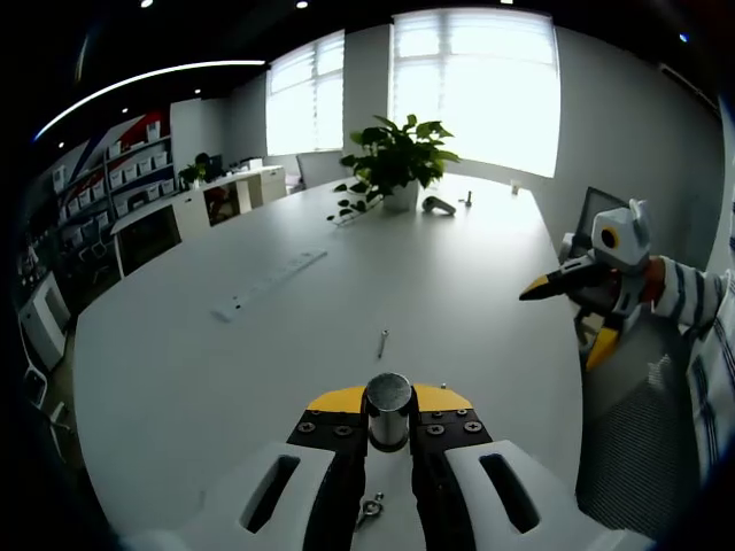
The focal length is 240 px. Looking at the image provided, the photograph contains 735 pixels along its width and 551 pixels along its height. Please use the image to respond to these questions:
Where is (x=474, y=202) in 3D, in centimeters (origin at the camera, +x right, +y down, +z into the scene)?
(41.6, -36.5, 103.4)

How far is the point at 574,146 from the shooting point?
1451mm

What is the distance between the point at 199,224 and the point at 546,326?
2.99m

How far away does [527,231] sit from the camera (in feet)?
2.52

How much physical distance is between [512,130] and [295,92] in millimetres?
3080

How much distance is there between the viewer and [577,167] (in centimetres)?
153.2

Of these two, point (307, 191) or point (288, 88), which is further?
point (288, 88)

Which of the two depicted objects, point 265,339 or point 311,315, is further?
point 311,315

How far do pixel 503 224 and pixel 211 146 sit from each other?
5550 mm

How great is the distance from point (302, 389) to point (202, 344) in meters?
0.20

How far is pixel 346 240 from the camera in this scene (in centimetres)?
63.8

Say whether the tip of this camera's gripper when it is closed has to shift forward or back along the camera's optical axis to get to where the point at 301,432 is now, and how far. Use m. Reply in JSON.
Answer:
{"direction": "back", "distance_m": 0.048}

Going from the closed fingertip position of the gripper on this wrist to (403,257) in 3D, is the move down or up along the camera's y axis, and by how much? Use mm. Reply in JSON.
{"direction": "up", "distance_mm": 114}

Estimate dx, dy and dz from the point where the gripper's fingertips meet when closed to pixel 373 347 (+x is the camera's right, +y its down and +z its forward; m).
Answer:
(-0.019, 0.034, 0.219)

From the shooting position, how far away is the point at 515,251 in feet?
1.99

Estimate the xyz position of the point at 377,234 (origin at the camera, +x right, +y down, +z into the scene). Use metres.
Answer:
(-0.021, -0.130, 0.670)

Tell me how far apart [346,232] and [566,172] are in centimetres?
219.8

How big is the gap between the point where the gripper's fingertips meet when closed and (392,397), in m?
0.02

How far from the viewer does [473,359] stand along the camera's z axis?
1.024 ft

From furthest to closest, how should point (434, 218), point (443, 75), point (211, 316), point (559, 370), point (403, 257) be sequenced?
point (443, 75) > point (434, 218) > point (403, 257) > point (211, 316) > point (559, 370)

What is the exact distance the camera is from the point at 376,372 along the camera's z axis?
298 millimetres

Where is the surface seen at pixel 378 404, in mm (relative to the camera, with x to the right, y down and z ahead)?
(-3, 53, 95)

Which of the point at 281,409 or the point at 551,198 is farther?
the point at 551,198

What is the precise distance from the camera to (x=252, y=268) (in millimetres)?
512

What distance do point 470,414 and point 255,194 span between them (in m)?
3.46

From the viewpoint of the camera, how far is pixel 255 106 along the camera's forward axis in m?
3.13

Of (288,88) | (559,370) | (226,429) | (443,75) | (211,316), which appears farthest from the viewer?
(288,88)
